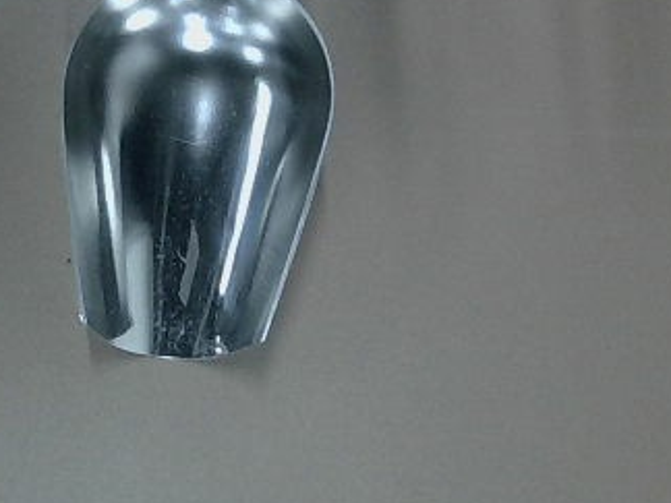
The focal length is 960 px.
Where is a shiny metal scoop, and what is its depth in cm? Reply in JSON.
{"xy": [195, 185], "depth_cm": 34.6}
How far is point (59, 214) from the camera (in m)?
0.372
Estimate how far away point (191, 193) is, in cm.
34.7
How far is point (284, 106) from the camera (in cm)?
34.2
